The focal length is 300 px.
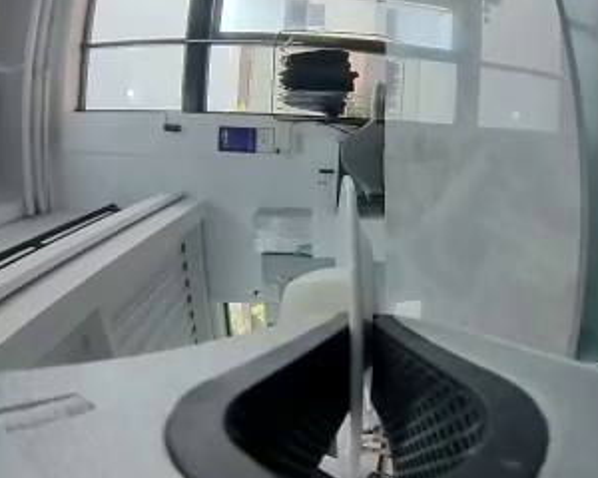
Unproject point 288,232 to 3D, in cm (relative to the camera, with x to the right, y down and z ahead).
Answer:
(-12.7, -7.7, 350.5)

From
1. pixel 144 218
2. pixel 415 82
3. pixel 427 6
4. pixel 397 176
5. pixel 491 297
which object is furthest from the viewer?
pixel 144 218

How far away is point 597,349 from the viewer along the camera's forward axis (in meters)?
0.704

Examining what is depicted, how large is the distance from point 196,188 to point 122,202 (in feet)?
3.568

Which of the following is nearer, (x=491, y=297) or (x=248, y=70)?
(x=491, y=297)

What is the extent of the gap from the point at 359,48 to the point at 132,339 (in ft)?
13.055

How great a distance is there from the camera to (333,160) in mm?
3377

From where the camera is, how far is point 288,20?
10.150 ft

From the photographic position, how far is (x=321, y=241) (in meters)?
3.332

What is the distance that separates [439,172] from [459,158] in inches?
2.93

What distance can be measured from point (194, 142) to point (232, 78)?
91.2cm

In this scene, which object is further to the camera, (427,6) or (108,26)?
(108,26)

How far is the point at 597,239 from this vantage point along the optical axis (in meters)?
0.696

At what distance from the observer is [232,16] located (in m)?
3.145

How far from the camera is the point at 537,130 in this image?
0.644ft

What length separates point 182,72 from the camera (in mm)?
3443

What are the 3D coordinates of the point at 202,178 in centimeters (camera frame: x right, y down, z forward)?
(-117.4, -69.5, 361.0)

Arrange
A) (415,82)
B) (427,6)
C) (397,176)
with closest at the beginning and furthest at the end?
(427,6) < (415,82) < (397,176)

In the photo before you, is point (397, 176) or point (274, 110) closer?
point (397, 176)

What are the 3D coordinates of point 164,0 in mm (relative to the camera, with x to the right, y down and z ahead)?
(-1925, -2930, 3125)

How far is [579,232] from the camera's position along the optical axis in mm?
162

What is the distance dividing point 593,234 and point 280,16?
381.5 centimetres

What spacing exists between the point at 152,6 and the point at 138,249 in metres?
3.199
